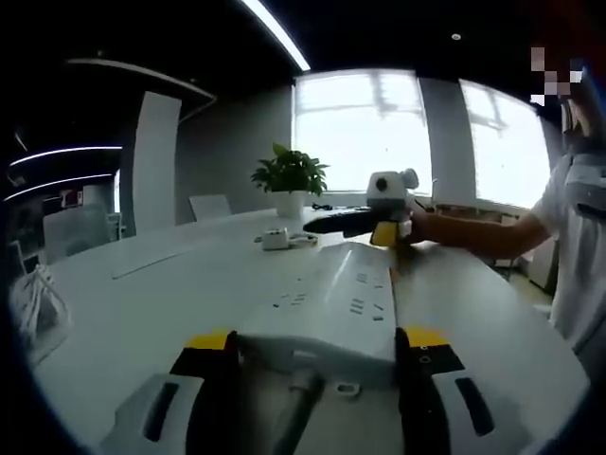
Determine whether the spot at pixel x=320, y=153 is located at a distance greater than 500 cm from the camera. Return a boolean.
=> False
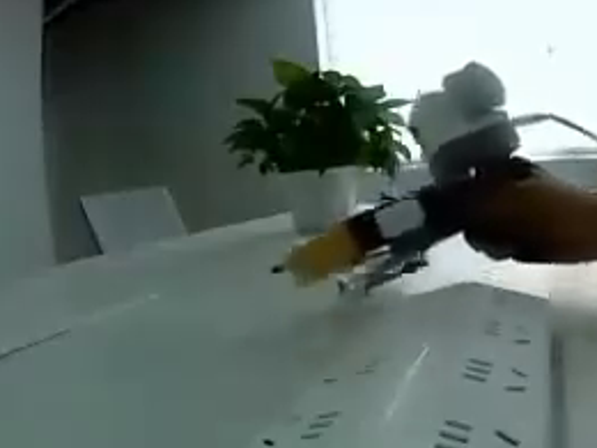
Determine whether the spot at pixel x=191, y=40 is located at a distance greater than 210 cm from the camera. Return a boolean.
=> True
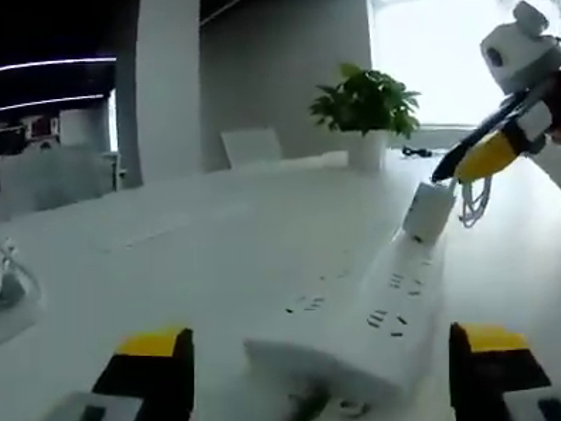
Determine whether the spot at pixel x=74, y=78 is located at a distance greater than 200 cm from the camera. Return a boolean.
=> True
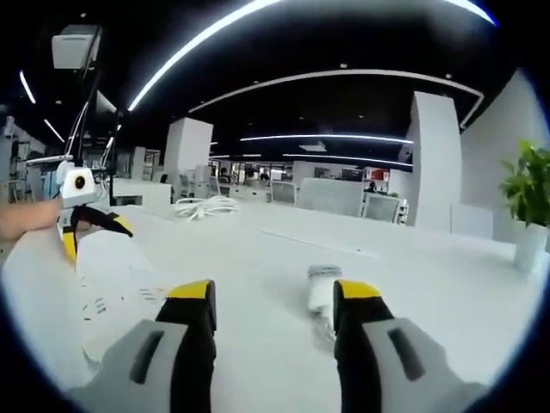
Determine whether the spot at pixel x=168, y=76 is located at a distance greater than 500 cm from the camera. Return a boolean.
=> False
